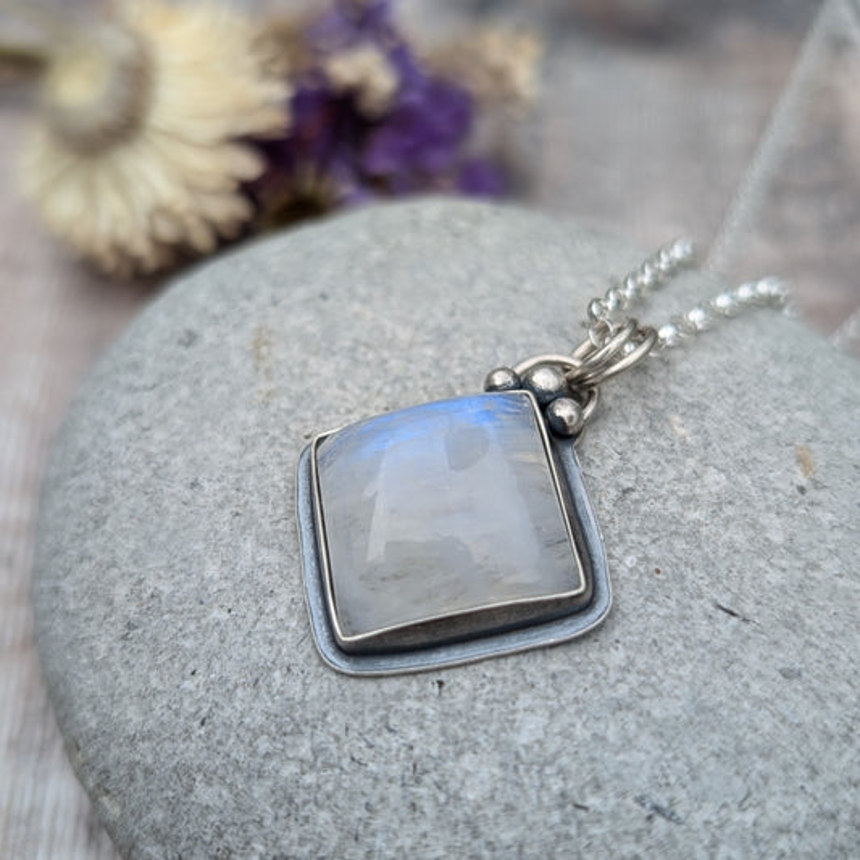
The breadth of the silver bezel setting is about 21 mm.
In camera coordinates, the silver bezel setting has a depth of 97 mm.
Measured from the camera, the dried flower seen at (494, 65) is 154 mm away.
